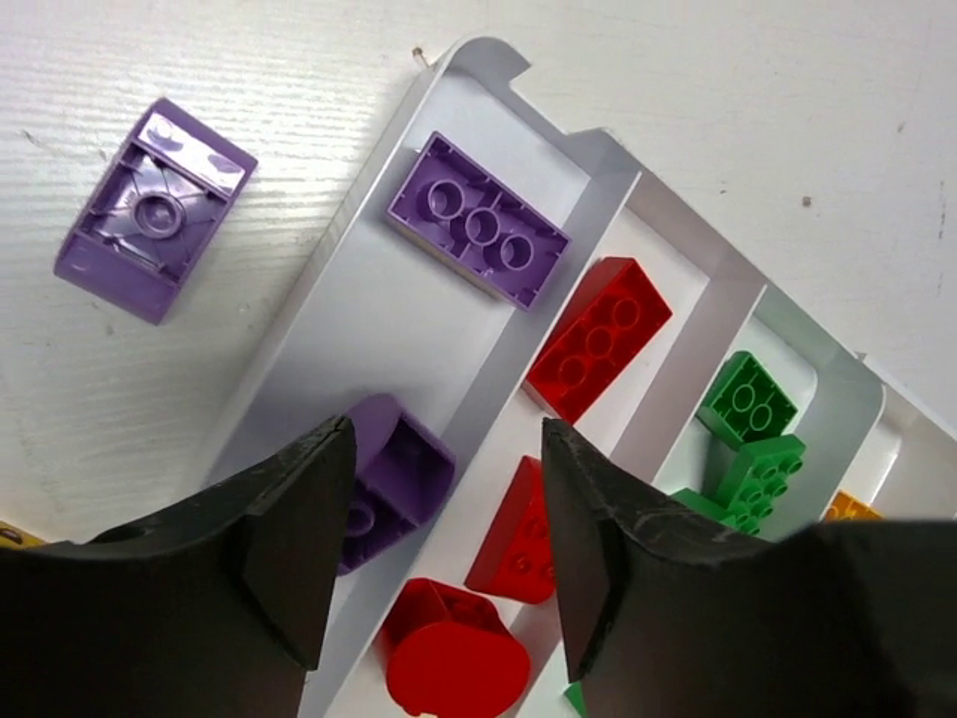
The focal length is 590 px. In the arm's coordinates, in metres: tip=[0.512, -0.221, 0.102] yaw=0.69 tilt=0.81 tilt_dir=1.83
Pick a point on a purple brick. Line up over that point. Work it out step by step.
Purple brick: at (404, 464)
Going straight down, the gripper lands at: (369, 376)
Gap right in the picture: about 0.002 m
Gap up in the picture: about -0.024 m
Picture right, in the arm's axes = (cos(yaw), sin(yaw)) = (cos(0.69), sin(0.69)) = (0.771, 0.637)
Picture up, in the arm's axes = (-sin(yaw), cos(yaw)) = (-0.637, 0.771)
Move = gap right * picture right + gap up * picture up = 0.002 * (0.771, 0.637) + (-0.024) * (-0.637, 0.771) = (0.017, -0.017) m
Goal = tip + move = (0.512, -0.221) + (0.017, -0.017) = (0.529, -0.238) m
Length of the move = sqrt(0.017^2 + (-0.017)^2) = 0.024 m
Lined up before the move (within 0.02 m)? 0.024 >= 0.02, so no
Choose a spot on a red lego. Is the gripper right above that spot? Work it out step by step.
Red lego: at (616, 310)
Going straight down, the gripper lands at: (369, 376)
Gap right in the picture: about 0.096 m
Gap up in the picture: about 0.023 m
Picture right, in the arm's axes = (cos(yaw), sin(yaw)) = (cos(0.69), sin(0.69)) = (0.771, 0.637)
Picture up, in the arm's axes = (-sin(yaw), cos(yaw)) = (-0.637, 0.771)
Move = gap right * picture right + gap up * picture up = 0.096 * (0.771, 0.637) + 0.023 * (-0.637, 0.771) = (0.059, 0.079) m
Goal = tip + move = (0.512, -0.221) + (0.059, 0.079) = (0.571, -0.142) m
Length of the move = sqrt(0.059^2 + 0.079^2) = 0.099 m
Lined up (within 0.02 m)? 0.099 >= 0.02, so no
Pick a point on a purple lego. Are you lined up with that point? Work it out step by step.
Purple lego: at (168, 190)
Going straight down, the gripper lands at: (369, 376)
Gap right in the picture: about -0.063 m
Gap up in the picture: about 0.064 m
Picture right, in the arm's axes = (cos(yaw), sin(yaw)) = (cos(0.69), sin(0.69)) = (0.771, 0.637)
Picture up, in the arm's axes = (-sin(yaw), cos(yaw)) = (-0.637, 0.771)
Move = gap right * picture right + gap up * picture up = -0.063 * (0.771, 0.637) + 0.064 * (-0.637, 0.771) = (-0.089, 0.009) m
Goal = tip + move = (0.512, -0.221) + (-0.089, 0.009) = (0.423, -0.212) m
Length of the move = sqrt((-0.089)^2 + 0.009^2) = 0.089 m
Lined up (within 0.02 m)? 0.089 >= 0.02, so no
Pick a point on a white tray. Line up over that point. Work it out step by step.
White tray: at (377, 317)
Going straight down, the gripper lands at: (369, 376)
Gap right in the picture: about 0.003 m
Gap up in the picture: about 0.022 m
Picture right, in the arm's axes = (cos(yaw), sin(yaw)) = (cos(0.69), sin(0.69)) = (0.771, 0.637)
Picture up, in the arm's axes = (-sin(yaw), cos(yaw)) = (-0.637, 0.771)
Move = gap right * picture right + gap up * picture up = 0.003 * (0.771, 0.637) + 0.022 * (-0.637, 0.771) = (-0.012, 0.019) m
Goal = tip + move = (0.512, -0.221) + (-0.012, 0.019) = (0.500, -0.202) m
Length of the move = sqrt((-0.012)^2 + 0.019^2) = 0.022 m
Lined up before the move (within 0.02 m)? 0.022 >= 0.02, so no
